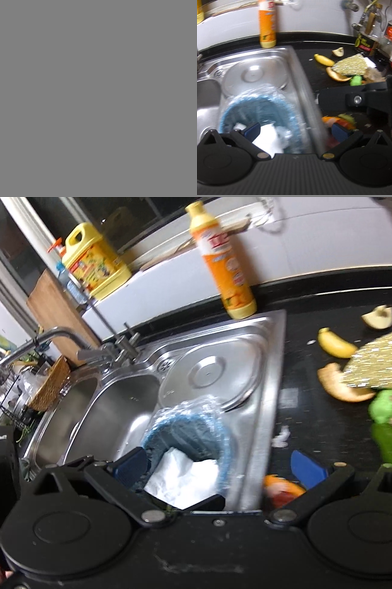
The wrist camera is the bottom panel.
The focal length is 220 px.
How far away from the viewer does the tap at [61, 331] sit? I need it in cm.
About 52 centimeters.
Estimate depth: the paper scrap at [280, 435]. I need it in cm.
About 23 centimeters.
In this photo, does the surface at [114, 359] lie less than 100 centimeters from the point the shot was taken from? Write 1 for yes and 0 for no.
1
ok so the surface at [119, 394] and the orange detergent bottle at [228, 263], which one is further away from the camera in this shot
The surface at [119, 394].
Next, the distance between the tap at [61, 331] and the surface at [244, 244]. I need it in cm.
About 50 centimeters.
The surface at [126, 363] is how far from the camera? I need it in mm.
About 573 millimeters.
